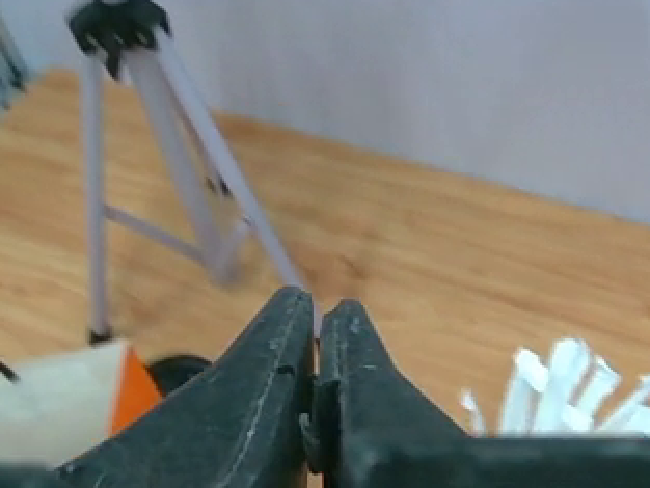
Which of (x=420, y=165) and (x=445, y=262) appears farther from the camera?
(x=420, y=165)

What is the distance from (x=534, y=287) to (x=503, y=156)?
125 millimetres

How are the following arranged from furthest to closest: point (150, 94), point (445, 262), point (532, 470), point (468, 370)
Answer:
1. point (445, 262)
2. point (468, 370)
3. point (150, 94)
4. point (532, 470)

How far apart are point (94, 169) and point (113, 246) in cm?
22.6

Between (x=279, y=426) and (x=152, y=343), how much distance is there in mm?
690

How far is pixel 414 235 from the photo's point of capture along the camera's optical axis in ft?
2.645

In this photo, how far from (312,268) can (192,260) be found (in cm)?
11.3

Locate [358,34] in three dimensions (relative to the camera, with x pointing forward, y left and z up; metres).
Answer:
(0.767, -0.029, 0.182)

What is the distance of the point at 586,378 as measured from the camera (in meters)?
0.473

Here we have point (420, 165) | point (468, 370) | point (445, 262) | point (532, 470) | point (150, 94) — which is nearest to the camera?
point (532, 470)

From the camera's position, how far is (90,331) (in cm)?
75.3

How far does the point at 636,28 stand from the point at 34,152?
2.018ft

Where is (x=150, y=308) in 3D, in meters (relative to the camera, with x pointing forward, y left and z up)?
(0.795, 0.153, -0.056)

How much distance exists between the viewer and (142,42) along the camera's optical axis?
0.549 metres

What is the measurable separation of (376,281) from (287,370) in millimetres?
672

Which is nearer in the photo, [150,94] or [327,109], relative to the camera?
[150,94]

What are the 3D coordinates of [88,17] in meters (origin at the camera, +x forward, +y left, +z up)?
(0.544, 0.145, 0.139)

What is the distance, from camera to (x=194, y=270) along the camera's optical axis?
2.674 feet

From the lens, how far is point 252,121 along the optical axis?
3.041ft

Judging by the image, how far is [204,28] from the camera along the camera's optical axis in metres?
0.856

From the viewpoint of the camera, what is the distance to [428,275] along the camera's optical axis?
2.546 ft

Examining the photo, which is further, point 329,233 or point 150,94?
point 329,233

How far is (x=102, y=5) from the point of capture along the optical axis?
1.788 feet
